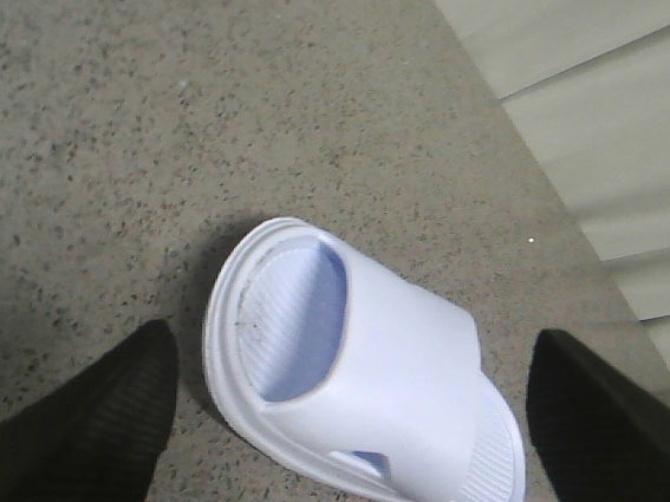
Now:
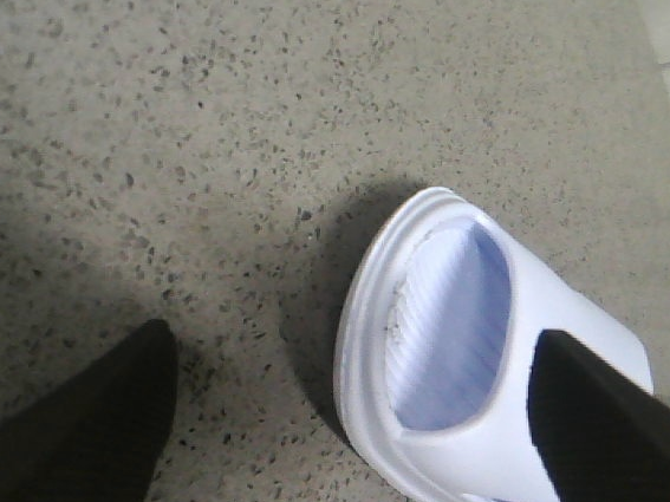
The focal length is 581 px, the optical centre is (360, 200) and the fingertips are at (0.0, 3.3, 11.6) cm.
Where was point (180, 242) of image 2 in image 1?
[63, 283]
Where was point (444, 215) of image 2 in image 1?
[284, 236]
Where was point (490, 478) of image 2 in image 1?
[343, 431]
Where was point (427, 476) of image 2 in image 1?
[297, 442]
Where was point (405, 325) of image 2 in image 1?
[265, 326]
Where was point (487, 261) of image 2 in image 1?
[339, 271]
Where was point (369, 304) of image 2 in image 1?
[222, 307]
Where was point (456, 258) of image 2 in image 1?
[311, 272]
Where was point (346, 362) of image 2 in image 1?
[209, 355]
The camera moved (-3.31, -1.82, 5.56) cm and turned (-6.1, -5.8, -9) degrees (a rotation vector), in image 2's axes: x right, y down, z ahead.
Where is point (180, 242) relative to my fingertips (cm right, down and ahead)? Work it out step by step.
Same point in image 1: (63, 283)
Lens distortion: small
With the camera's turn undone = (63, 283) rotated by (6.1, 5.8, 9) degrees = (131, 178)
Shift in y = 178 - 242 = -64 px
Pixels from centre = 178 - 200 = -22 px
Depth = (focal length * move down - pixels from centre * move ahead) / shift = (581 * (-1.82) - (-22) * 5.56) / (-64) = (-1057.42 - (-122.32)) / (-64) = -935.1 / (-64) = 14.6 cm
Right of the camera = (x - centre x) * depth / focal length = (180 - 360) * 14.6 / 581 = -4.5 cm
Down from the camera = (y - centre y) * depth / focal length = (242 - 200) * 14.6 / 581 = 1.1 cm
From the fingertips = (right, down, depth) - fingertips = (-4.5, 1.1, 14.6) - (0.0, 3.3, 11.6) = (-4.5, -2.2, 3.0) cm
Between the fingers? no
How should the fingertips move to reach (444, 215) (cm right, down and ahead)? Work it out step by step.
Same point in image 1: (284, 236)
Lens distortion: small
With the camera's turn undone = (284, 236) rotated by (6.1, 5.8, 9) degrees = (343, 167)
Shift in x = 343 - 444 = -101 px
Pixels from centre = 343 - 360 = -17 px
Depth = (focal length * move right - pixels from centre * move ahead) / shift = (581 * (-3.31) - (-17) * 5.56) / (-101) = (-1923.11 - (-94.52)) / (-101) = -1828.59 / (-101) = 18.1 cm
Right of the camera = (x - centre x) * depth / focal length = (444 - 360) * 18.1 / 581 = 2.6 cm
Down from the camera = (y - centre y) * depth / focal length = (215 - 200) * 18.1 / 581 = 0.5 cm
From the fingertips = (right, down, depth) - fingertips = (2.6, 0.5, 18.1) - (0.0, 3.3, 11.6) = (2.6, -2.8, 6.5) cm
Between the fingers? no
